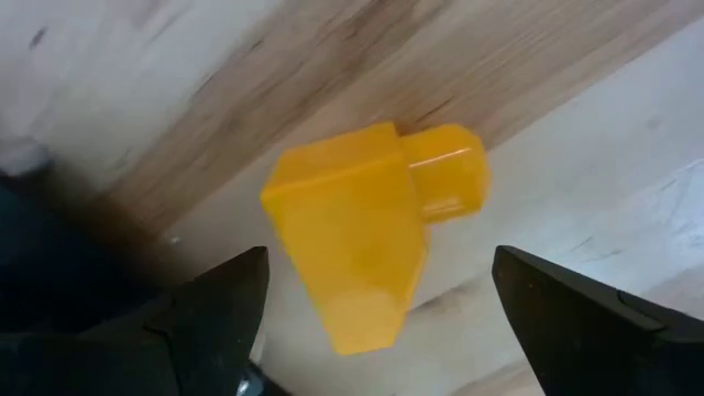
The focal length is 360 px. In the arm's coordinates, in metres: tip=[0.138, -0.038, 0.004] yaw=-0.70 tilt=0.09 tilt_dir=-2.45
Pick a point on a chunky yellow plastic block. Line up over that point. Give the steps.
Chunky yellow plastic block: at (363, 185)
Where the gripper would land: (387, 263)
Offset right in the picture ≈ -0.008 m
Offset up in the picture ≈ 0.030 m
Picture right, in the arm's axes = (cos(yaw), sin(yaw)) = (cos(-0.70), sin(-0.70)) = (0.765, -0.644)
Picture up, in the arm's axes = (-sin(yaw), cos(yaw)) = (0.644, 0.765)
Move = offset right · picture right + offset up · picture up = -0.008 · (0.765, -0.644) + 0.030 · (0.644, 0.765) = (0.013, 0.028) m
Target = tip + move = (0.138, -0.038) + (0.013, 0.028) = (0.151, -0.010) m
Distance to move = √(0.013² + 0.028²) = 0.031 m
Lined up already (within 0.02 m)? 0.031 ≥ 0.02, so no
